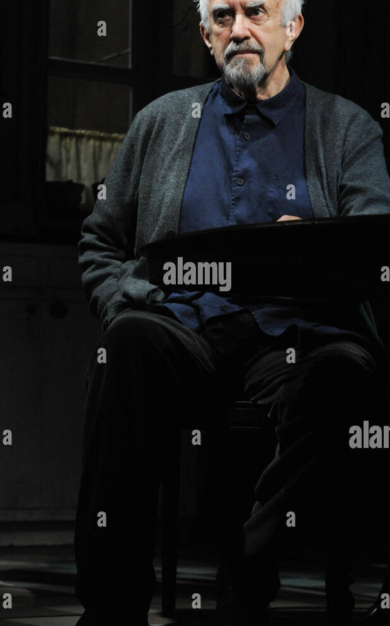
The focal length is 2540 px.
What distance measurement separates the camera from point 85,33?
405 inches

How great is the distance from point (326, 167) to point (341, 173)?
1.2 inches

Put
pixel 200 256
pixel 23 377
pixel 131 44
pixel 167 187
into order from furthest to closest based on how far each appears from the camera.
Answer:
1. pixel 131 44
2. pixel 23 377
3. pixel 167 187
4. pixel 200 256

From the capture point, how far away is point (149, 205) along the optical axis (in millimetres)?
4597

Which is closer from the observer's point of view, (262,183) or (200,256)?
(200,256)

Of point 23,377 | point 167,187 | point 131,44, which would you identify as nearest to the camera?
point 167,187

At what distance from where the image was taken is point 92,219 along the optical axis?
15.4 feet

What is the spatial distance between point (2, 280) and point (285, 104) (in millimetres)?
3848

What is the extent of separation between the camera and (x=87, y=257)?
461cm

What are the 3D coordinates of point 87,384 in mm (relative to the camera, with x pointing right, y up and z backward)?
(-186, -125, -4407)

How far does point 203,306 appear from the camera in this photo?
4.32m

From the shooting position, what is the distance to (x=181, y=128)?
15.5ft

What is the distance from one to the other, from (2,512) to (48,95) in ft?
7.39

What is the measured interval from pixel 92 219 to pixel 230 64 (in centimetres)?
38

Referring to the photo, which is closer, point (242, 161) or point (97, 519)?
point (97, 519)

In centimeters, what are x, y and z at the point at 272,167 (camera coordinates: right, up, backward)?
(14, 26, -458)

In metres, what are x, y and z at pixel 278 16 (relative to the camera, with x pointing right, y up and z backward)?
(0.15, 0.55, -4.72)

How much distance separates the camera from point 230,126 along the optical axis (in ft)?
15.5

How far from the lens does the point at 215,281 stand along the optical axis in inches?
149

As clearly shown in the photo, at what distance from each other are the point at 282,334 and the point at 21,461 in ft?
14.3

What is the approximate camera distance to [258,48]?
15.3 ft

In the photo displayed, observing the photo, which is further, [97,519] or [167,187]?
[167,187]

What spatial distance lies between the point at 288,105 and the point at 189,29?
5.87 meters
